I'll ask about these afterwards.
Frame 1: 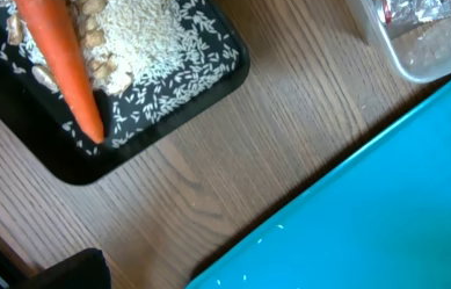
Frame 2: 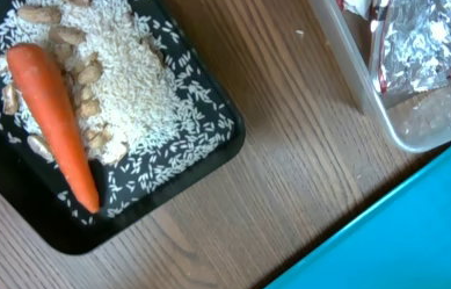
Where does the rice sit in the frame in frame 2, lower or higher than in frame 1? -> lower
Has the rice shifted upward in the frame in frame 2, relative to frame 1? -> no
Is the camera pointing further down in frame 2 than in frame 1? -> no
